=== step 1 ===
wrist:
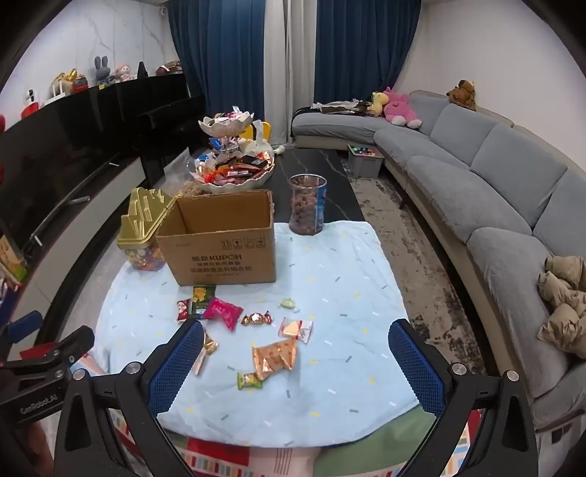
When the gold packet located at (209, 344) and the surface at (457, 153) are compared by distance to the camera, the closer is the gold packet located at (209, 344).
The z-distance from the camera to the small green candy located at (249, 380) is 0.33 m.
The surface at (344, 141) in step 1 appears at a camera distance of 1.84 m.
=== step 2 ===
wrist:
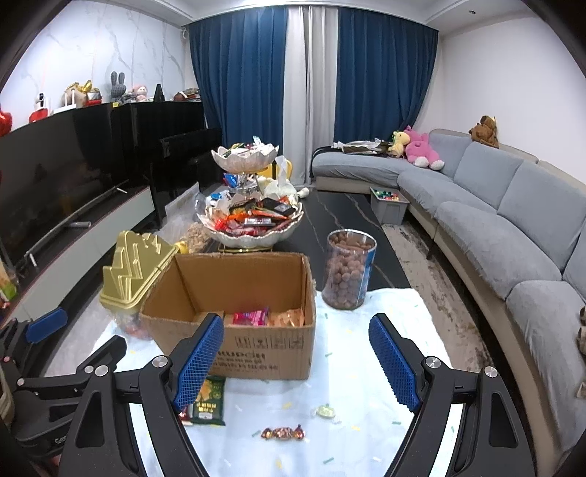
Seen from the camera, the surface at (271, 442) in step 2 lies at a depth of 0.24 m.
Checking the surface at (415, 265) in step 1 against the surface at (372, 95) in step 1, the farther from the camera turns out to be the surface at (372, 95) in step 1.
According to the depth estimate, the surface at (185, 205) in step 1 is 0.49 m from the camera.
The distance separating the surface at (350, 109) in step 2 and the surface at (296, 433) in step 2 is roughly 2.77 m.
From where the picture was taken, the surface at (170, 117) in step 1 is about 1.54 m away.
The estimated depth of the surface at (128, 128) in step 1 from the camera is 1.28 m.
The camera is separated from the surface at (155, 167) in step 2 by 1.45 m.
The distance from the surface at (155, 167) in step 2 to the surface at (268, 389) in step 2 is 1.81 m.
